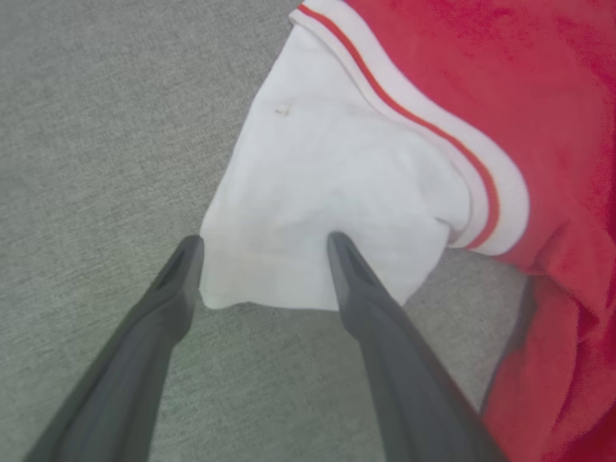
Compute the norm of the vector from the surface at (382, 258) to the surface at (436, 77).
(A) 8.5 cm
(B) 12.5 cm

A

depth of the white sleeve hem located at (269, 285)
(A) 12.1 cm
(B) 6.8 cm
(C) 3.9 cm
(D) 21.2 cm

A

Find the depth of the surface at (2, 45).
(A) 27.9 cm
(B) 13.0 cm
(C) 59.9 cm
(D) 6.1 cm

B

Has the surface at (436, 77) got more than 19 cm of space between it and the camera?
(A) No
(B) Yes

A

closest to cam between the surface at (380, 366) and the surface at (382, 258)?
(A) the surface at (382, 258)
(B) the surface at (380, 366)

B

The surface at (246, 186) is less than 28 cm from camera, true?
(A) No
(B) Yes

B

